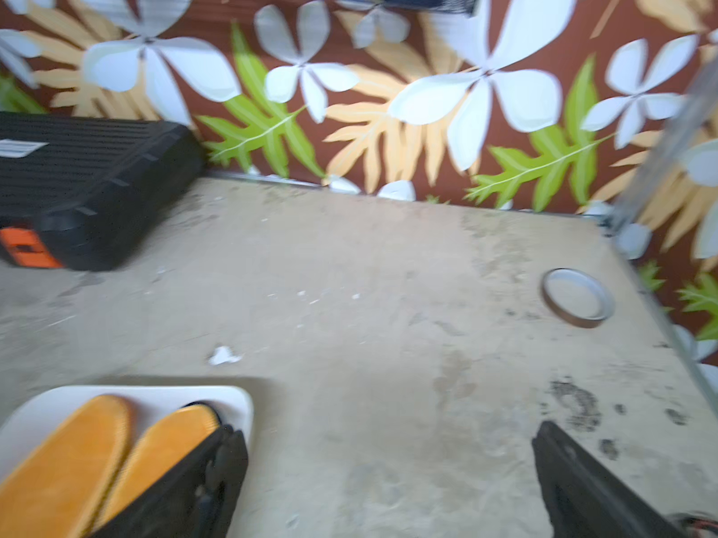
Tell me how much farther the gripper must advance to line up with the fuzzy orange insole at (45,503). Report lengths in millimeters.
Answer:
roughly 56 millimeters
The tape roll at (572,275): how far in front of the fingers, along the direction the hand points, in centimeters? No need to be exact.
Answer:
roughly 33 centimeters
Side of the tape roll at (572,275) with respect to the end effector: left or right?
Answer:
right
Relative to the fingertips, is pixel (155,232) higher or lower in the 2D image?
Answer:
higher
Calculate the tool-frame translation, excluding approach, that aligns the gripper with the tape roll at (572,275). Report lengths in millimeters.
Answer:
270 millimeters to the right, 115 millimeters down
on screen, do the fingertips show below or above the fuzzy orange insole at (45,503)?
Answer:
above
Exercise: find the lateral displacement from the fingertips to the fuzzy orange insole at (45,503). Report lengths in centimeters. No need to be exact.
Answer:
24 centimeters to the left
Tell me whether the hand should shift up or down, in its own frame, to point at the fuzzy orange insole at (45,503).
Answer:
down
